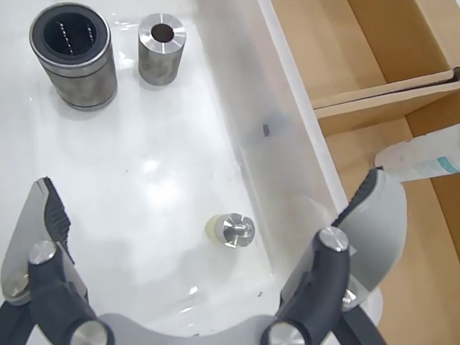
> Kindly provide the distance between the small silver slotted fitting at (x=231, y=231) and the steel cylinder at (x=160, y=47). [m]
around 0.150 m
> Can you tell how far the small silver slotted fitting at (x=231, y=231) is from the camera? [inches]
around 7.6 in
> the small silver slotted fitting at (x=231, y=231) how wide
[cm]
around 2.5 cm
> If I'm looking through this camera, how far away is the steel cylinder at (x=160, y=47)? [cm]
around 20.6 cm
